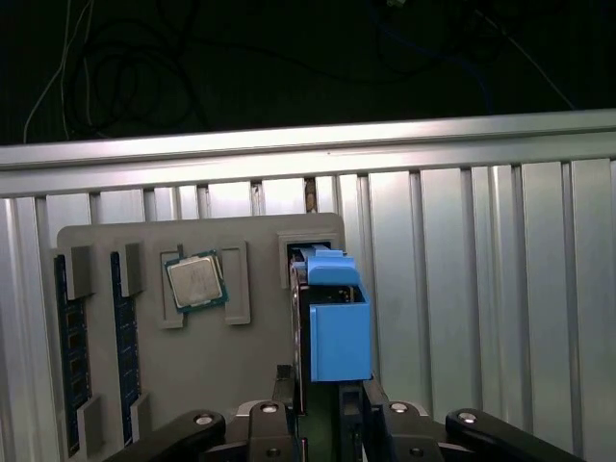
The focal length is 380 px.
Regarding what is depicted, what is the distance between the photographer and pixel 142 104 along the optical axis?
1.063 meters

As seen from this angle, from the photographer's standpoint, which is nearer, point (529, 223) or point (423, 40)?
point (529, 223)

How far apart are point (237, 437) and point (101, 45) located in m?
1.266

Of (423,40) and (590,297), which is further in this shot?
(423,40)

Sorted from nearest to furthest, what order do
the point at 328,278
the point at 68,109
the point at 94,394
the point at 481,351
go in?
the point at 328,278, the point at 94,394, the point at 481,351, the point at 68,109

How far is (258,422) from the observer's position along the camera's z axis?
0.100 meters

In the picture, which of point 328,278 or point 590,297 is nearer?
point 328,278

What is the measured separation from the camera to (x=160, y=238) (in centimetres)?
27.2

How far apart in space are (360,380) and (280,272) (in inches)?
5.82

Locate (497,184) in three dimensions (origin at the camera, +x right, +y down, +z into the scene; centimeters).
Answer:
(14.5, -4.0, 29.1)

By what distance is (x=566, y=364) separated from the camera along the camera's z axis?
0.298m

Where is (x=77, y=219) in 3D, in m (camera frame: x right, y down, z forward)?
(-0.170, -0.012, 0.278)

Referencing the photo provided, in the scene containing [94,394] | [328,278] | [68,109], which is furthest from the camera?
[68,109]

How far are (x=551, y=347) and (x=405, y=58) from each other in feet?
3.176

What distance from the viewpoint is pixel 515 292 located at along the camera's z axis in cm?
29.4

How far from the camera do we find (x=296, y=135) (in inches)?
11.14

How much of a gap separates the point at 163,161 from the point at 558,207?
0.998ft

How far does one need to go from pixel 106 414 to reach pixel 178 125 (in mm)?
929

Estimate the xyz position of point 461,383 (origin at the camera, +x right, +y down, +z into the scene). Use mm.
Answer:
(120, 115, 295)

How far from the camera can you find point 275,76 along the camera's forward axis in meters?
1.063

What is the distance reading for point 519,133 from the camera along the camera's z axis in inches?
11.37

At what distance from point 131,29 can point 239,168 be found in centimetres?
104.3

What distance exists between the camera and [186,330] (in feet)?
0.910
